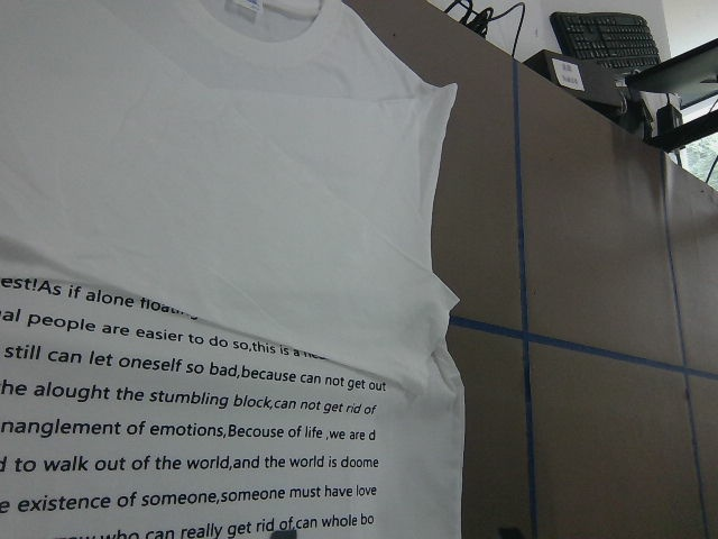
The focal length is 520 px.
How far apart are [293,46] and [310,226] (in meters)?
0.185

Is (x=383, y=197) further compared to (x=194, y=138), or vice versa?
(x=383, y=197)

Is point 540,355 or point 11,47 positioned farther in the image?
point 540,355

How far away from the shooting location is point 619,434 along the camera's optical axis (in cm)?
69.4

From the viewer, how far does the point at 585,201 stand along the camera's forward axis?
30.49 inches

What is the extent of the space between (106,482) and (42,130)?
24.3 cm

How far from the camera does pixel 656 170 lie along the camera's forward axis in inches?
37.32

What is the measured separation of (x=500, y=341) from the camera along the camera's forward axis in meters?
0.596

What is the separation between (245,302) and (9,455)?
0.599 ft

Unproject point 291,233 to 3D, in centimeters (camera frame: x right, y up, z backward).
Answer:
(-6.0, 3.5, -46.1)

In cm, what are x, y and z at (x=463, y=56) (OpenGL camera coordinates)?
(13.5, 28.0, -67.7)

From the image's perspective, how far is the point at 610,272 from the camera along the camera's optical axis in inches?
30.43

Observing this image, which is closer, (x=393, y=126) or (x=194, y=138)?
(x=194, y=138)

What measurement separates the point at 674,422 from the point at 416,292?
0.533 metres

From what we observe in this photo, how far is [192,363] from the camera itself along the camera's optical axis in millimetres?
382

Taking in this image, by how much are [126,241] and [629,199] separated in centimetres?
78.8

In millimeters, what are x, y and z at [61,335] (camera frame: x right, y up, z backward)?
(-195, -41, -340)

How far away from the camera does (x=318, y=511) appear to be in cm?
42.0

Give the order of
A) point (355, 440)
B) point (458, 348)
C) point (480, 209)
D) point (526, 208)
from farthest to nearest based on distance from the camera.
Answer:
point (526, 208) → point (480, 209) → point (458, 348) → point (355, 440)

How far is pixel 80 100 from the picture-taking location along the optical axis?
0.382 metres

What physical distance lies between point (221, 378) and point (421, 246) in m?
0.255

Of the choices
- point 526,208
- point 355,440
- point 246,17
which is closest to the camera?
point 355,440

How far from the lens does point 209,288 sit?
0.407 m
